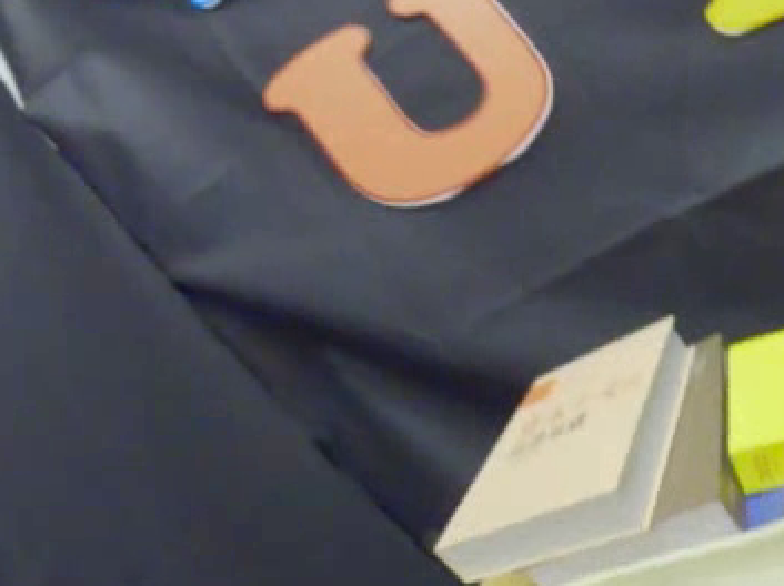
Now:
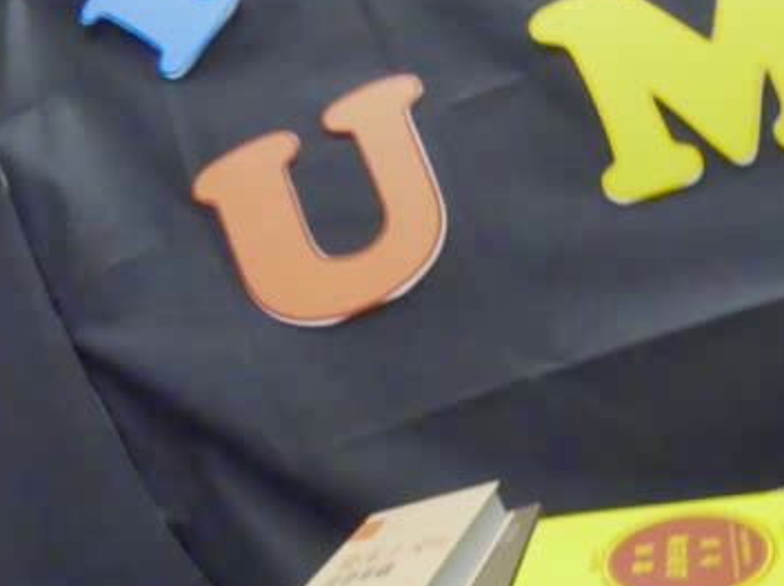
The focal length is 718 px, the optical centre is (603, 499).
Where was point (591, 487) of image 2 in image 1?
[765, 314]
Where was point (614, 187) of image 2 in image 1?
[720, 20]
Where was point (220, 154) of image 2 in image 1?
[285, 61]
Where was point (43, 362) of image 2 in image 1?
[138, 304]
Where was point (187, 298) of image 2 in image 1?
[284, 208]
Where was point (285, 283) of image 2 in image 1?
[389, 167]
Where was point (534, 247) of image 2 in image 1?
[648, 88]
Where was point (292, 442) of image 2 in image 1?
[430, 327]
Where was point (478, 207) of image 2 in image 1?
[579, 59]
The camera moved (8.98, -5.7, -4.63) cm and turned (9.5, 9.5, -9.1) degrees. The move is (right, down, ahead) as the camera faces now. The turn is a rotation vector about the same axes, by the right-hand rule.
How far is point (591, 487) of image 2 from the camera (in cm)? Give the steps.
Same point in image 1: (765, 314)
Lens distortion: too large to triangulate
Depth ≈ 89.4 cm
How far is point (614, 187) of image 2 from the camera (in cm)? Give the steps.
Same point in image 1: (720, 20)
Lens distortion: too large to triangulate
Depth ≈ 74.0 cm
